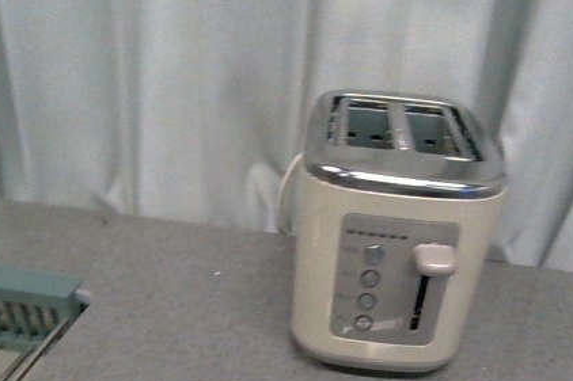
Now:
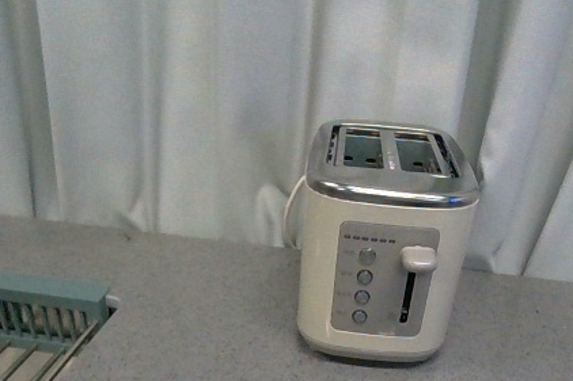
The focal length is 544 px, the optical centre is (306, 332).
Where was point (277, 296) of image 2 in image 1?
[269, 290]
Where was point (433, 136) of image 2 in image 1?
[449, 110]
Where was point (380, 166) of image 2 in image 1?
[389, 145]
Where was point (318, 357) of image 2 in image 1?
[315, 365]
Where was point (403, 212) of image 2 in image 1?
[417, 203]
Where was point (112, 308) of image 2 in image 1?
[82, 304]
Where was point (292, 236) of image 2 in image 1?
[287, 220]
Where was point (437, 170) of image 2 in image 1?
[456, 151]
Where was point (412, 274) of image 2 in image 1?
[426, 277]
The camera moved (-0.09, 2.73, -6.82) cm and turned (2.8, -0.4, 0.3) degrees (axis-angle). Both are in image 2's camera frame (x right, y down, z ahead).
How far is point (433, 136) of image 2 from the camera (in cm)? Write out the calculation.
In image 1: (449, 110)
Lens distortion: small
With the camera's turn undone = (449, 110) rotated by (-2.8, 0.4, -0.3) degrees = (449, 139)
Parallax in x = 449 - 433 = 16 px
Pixels from centre = 449 - 306 = 143 px
Depth = (focal length * move right - pixels from centre * move ahead) / parallax = (544 * (-0.09) - 143 * (-6.82)) / 16 = (-48.96 - (-975.26)) / 16 = 926.3 / 16 = 57.9 cm
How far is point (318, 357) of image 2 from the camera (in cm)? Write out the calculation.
In image 1: (315, 365)
Lens distortion: small
With the camera's turn undone = (315, 365) rotated by (-2.8, 0.4, -0.3) degrees = (319, 392)
Parallax in y = 392 - 357 = 35 px
Pixels from centre = 392 - 332 = 60 px
Depth = (focal length * move down - pixels from centre * move ahead) / parallax = (544 * 2.73 - 60 * (-6.82)) / 35 = (1485.12 - (-409.2)) / 35 = 1894.32 / 35 = 54.1 cm
